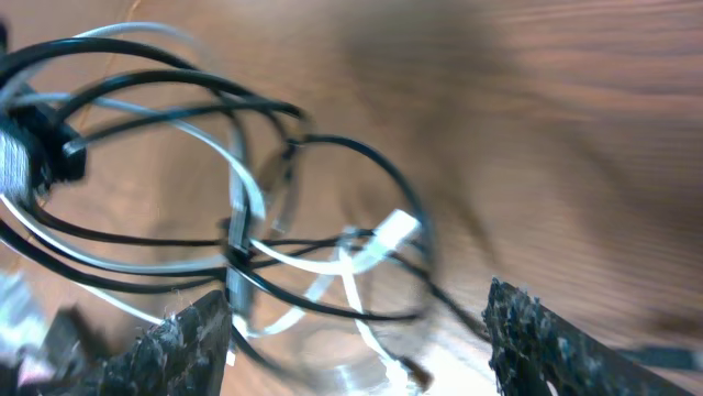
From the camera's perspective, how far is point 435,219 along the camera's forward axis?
0.865ft

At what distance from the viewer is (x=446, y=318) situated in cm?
23.9

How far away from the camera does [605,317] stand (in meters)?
0.192

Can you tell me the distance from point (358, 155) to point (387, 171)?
3.5 centimetres

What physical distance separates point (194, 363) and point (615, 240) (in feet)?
0.730

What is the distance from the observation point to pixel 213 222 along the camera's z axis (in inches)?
16.36

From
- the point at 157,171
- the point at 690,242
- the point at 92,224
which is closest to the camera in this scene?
the point at 690,242

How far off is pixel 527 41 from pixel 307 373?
308 millimetres

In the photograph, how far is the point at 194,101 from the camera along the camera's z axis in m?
0.527

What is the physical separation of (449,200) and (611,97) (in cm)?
11.8

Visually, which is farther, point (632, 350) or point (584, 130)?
point (584, 130)

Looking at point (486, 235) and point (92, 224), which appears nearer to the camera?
point (486, 235)

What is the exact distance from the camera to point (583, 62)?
0.236 meters

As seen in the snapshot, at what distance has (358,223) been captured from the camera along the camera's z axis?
301 mm

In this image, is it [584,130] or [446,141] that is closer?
[584,130]

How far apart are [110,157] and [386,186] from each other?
1.932 ft

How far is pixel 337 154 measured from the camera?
0.337 metres

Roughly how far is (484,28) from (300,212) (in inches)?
8.85

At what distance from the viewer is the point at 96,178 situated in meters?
0.660

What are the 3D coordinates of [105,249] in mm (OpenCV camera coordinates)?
(-380, 83, 555)

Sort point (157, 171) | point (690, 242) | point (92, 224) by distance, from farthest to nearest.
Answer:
point (92, 224) → point (157, 171) → point (690, 242)

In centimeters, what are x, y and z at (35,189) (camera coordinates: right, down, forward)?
(-9.6, -0.2, 10.8)

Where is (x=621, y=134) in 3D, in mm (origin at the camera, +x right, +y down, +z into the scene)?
(164, -37, 212)
